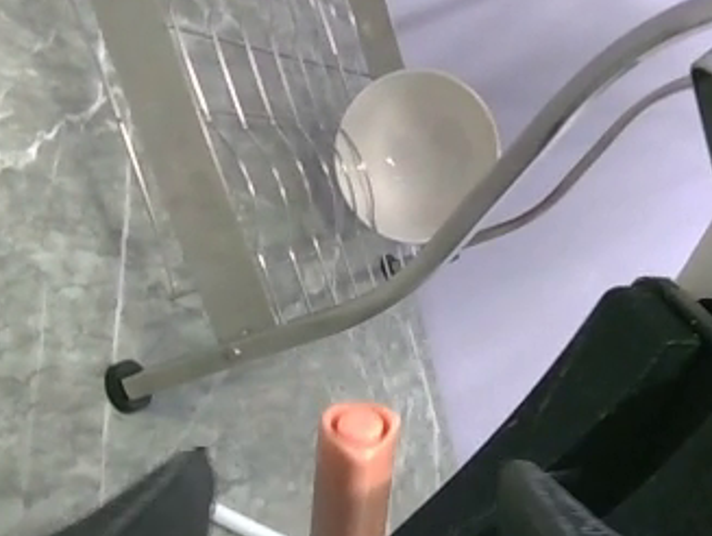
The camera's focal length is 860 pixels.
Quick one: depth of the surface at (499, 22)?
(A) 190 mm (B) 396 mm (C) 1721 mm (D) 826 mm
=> (D) 826 mm
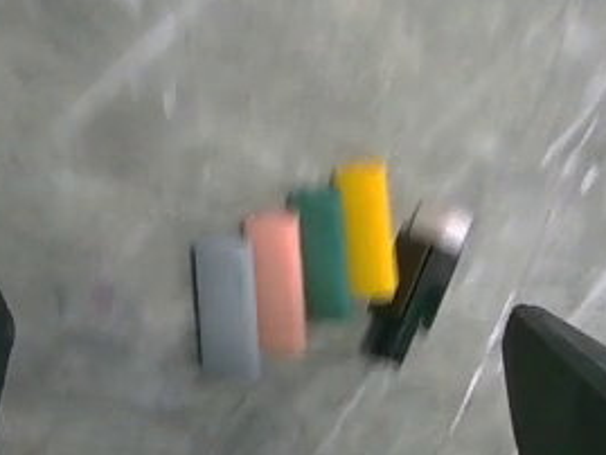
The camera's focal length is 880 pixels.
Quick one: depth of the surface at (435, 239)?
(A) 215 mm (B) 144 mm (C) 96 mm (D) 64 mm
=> (A) 215 mm
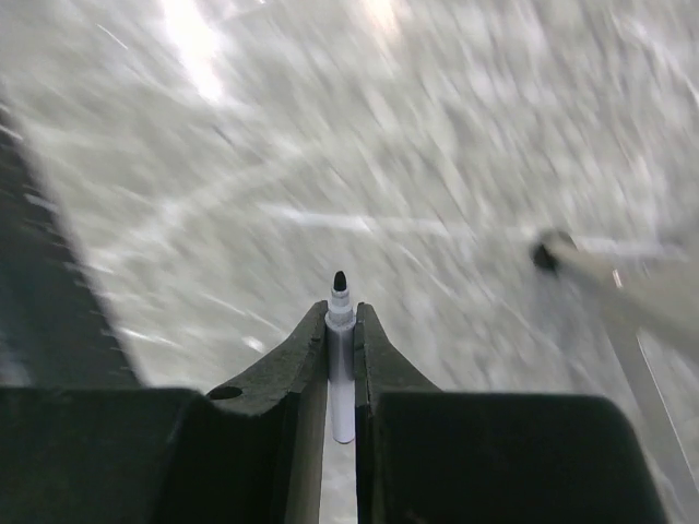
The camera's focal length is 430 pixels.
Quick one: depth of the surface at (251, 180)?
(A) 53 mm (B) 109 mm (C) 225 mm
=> (C) 225 mm
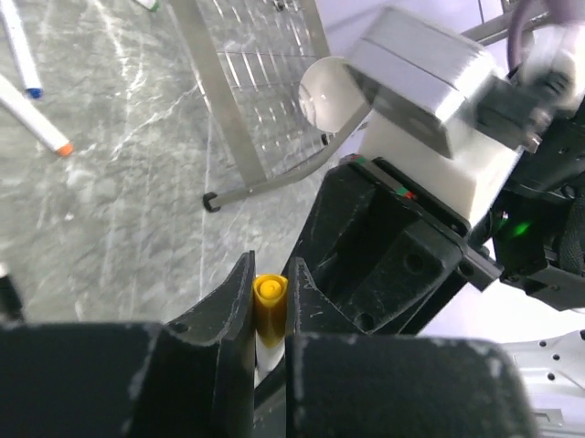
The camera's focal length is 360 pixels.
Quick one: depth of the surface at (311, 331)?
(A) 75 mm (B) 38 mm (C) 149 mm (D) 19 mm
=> (A) 75 mm
